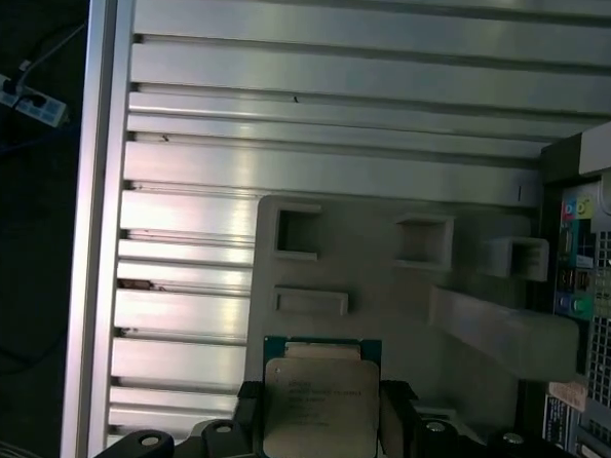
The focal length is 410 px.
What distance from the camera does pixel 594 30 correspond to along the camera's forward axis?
338 millimetres

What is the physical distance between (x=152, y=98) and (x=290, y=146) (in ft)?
0.386

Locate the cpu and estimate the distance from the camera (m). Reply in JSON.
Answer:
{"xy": [321, 394], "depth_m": 0.149}

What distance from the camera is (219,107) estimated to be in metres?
0.328

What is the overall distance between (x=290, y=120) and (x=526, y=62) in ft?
0.650

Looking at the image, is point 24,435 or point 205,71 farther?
point 24,435

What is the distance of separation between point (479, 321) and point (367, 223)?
0.382 ft

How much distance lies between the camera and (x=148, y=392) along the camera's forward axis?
0.321 m

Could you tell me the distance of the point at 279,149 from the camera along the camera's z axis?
1.077 feet

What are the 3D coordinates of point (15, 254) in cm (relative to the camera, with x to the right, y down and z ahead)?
(-82.3, 7.1, 112.4)

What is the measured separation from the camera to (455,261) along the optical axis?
32.3cm

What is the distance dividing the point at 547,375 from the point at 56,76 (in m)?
1.359

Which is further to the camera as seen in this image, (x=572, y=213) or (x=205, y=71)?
(x=205, y=71)

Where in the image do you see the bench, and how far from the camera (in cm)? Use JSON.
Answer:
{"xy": [329, 112], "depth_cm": 33.0}

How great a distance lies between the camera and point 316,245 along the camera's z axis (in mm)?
320

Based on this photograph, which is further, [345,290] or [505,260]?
[345,290]

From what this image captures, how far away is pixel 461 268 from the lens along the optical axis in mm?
323

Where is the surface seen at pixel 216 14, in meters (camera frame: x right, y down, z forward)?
(-0.072, -0.173, 0.330)

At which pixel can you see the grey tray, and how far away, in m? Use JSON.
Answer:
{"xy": [380, 297], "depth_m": 0.320}

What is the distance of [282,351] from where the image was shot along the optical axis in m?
0.155
